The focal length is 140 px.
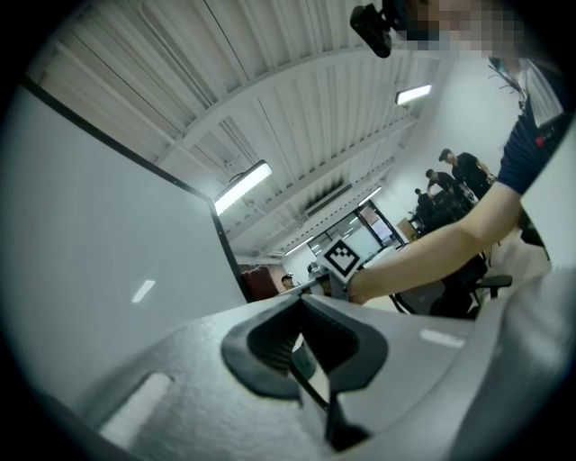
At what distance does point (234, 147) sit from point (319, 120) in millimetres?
1166

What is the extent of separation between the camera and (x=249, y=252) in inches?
142.23

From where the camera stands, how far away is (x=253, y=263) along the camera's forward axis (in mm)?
3476

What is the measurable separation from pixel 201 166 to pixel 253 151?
0.621 meters

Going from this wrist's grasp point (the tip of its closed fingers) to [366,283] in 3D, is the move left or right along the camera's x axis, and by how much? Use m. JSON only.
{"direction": "right", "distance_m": 0.109}

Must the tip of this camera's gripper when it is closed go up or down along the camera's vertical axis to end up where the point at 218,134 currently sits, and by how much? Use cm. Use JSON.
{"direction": "up", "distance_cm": 99.0}

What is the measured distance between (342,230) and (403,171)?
3122mm

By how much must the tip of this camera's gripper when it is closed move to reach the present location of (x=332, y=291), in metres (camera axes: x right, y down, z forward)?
(0.045, 0.036, 0.078)

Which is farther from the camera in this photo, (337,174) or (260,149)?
(337,174)

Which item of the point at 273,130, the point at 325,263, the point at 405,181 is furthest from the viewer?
the point at 405,181

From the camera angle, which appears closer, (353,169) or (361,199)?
(353,169)

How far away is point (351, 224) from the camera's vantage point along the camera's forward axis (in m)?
4.819

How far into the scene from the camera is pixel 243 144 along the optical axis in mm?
1308

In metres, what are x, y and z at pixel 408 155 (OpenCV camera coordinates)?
(3.569, -2.417, 3.305)

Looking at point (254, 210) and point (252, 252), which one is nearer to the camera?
point (254, 210)

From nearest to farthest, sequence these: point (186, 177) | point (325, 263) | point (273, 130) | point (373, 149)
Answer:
point (325, 263)
point (186, 177)
point (273, 130)
point (373, 149)

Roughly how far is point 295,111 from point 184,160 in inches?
51.45

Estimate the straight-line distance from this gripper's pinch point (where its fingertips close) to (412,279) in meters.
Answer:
0.187

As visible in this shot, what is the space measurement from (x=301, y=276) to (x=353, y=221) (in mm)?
2754

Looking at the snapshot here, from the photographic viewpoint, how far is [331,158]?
237.1 cm

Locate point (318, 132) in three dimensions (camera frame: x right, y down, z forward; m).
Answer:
(0.313, -1.419, 1.717)

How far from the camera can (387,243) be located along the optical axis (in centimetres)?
487.4

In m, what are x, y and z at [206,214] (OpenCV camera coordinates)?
(-0.169, -0.030, 0.229)

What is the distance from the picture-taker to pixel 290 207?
314.7 centimetres

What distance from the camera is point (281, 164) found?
1.893 metres

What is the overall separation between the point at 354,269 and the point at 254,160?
1781 mm

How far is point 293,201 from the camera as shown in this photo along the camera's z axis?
302.0 cm
